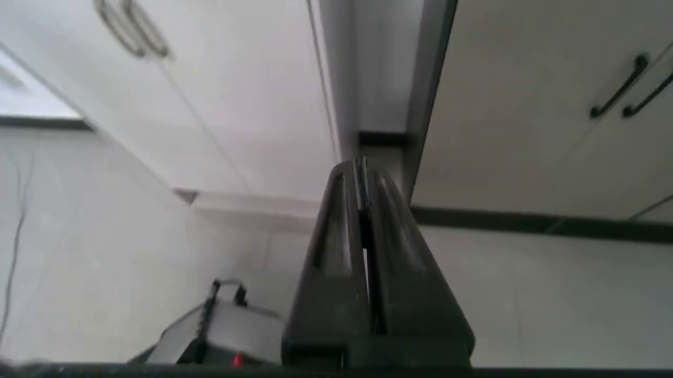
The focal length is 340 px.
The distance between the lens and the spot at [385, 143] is 127 cm.
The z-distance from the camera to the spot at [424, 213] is 109 cm.
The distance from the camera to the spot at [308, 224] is 114 cm.
